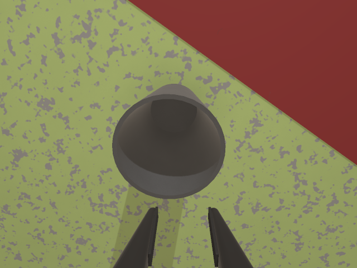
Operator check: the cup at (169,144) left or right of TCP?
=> left
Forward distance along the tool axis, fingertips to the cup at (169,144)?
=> approximately 0.142 metres
